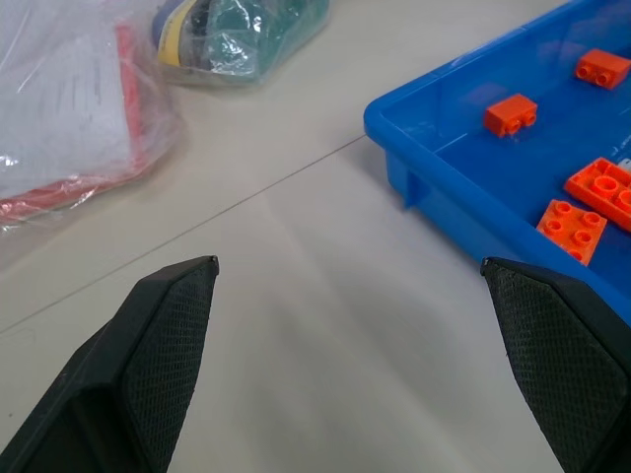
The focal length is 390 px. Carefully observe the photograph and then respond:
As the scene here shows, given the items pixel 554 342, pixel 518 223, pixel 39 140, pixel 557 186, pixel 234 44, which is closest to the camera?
pixel 554 342

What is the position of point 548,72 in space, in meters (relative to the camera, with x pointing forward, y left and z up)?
(0.277, -0.169, 0.121)

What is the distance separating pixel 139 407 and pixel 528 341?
2.95 inches

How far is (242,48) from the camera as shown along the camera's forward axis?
12.34 inches

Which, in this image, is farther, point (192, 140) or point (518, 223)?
point (192, 140)

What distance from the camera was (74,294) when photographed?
23.8 centimetres

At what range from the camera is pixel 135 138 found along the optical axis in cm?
26.7

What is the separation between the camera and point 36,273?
0.817 ft

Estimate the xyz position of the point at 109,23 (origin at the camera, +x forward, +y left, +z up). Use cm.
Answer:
(33.0, 17.7, 18.6)

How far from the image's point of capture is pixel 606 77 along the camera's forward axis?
0.27 metres

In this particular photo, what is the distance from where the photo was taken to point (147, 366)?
0.208 ft

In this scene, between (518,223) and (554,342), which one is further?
(518,223)

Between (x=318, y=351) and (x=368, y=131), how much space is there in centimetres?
12.1

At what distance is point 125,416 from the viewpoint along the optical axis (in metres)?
0.06

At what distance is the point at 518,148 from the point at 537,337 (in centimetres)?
21.8

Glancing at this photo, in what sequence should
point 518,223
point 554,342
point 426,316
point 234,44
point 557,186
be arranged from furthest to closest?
1. point 234,44
2. point 557,186
3. point 426,316
4. point 518,223
5. point 554,342

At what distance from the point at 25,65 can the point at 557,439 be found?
1.341 ft

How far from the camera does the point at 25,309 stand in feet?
0.77

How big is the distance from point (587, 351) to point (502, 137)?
0.773ft

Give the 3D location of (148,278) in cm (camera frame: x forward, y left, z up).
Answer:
(7.8, 3.4, -0.8)

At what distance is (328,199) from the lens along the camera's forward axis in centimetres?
25.8

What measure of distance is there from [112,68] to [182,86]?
7.0 cm
